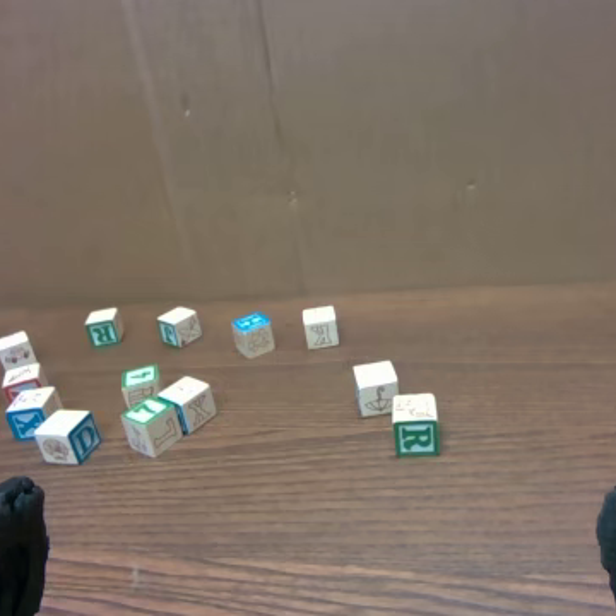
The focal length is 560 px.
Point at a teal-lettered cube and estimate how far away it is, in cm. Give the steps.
Position in the image: (414, 408)
Opposite edges: (413, 396), (418, 456)
Apparent size = √((418 − 413)² + (456 − 396)²) = 60 px
Physical size ≈ 4.0 cm
Distance = focal length × physical size / apparent size = 560 × 4.0 / 60 = 37.3 cm
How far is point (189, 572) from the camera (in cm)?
31.5
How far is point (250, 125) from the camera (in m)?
0.592
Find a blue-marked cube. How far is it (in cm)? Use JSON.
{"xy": [35, 404], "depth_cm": 45.1}
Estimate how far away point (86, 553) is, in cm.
33.9
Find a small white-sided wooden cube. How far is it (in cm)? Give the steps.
Position in the image: (377, 377)
Opposite edges: (373, 362), (380, 413)
Apparent size = √((380 − 373)² + (413 − 362)²) = 51 px
Physical size ≈ 3.9 cm
Distance = focal length × physical size / apparent size = 560 × 3.9 / 51 = 42.8 cm
